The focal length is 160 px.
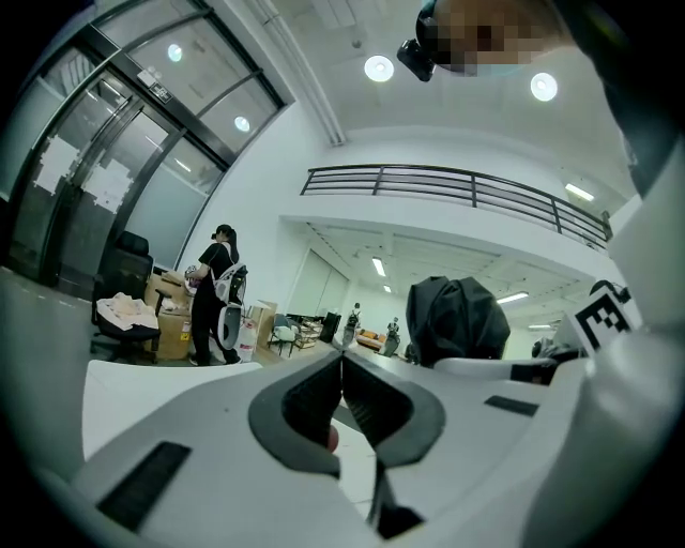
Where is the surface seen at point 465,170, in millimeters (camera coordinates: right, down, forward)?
(1938, -1605, 1910)

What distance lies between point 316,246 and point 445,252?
2.91 m

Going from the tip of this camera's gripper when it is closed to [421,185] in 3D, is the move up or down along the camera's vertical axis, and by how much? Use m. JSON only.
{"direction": "up", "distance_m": 1.412}

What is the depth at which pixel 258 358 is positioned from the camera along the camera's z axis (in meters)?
2.32

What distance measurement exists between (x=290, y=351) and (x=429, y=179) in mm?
4098

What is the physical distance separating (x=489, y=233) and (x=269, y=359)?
12.239 feet

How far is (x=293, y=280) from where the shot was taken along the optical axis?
3653mm

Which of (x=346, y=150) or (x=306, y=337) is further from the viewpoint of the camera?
(x=306, y=337)

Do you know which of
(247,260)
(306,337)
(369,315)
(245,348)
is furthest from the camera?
(369,315)

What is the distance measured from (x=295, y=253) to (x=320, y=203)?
1.36 m

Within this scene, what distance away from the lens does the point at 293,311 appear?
4102 mm

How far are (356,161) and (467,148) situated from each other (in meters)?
2.16

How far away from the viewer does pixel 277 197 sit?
272.0 centimetres

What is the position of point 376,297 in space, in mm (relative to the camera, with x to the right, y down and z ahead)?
(1351, 920, 6095)

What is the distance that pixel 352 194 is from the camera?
2598 millimetres

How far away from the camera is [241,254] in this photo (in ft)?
7.87

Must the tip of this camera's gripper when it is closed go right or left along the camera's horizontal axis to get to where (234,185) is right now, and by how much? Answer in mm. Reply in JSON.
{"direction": "left", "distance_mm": 1598}

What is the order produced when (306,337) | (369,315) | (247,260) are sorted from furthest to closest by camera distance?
(369,315)
(306,337)
(247,260)

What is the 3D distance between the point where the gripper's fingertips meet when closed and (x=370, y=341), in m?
6.17

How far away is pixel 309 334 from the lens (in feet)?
14.10

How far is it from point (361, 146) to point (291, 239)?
2.57m

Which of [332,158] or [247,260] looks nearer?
[247,260]

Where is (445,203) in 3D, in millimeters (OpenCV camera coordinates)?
(1366, -906, 1804)

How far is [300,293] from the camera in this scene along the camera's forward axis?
13.675ft

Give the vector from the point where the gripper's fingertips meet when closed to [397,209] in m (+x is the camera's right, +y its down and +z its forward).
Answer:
(0.757, -0.920, 1.930)

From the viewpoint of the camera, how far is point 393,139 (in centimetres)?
272.3
